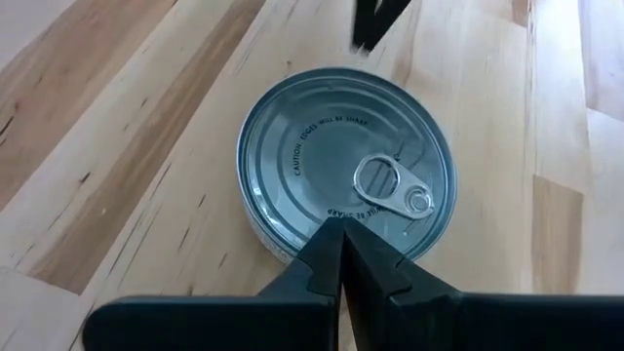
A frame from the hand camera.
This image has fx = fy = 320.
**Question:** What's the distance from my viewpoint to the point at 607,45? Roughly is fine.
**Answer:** 23 cm

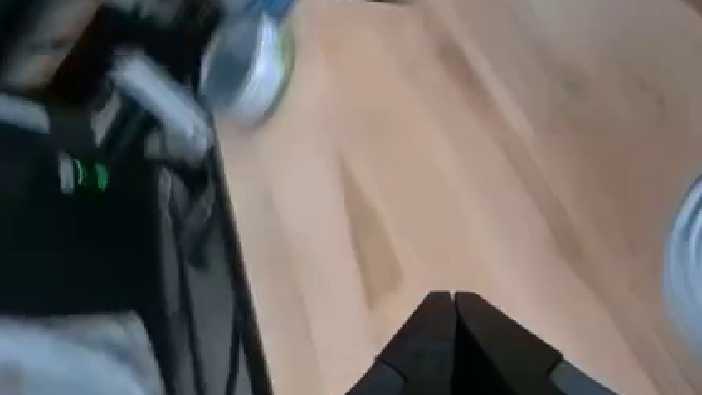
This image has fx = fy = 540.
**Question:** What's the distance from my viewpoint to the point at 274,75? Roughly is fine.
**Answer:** 42 cm

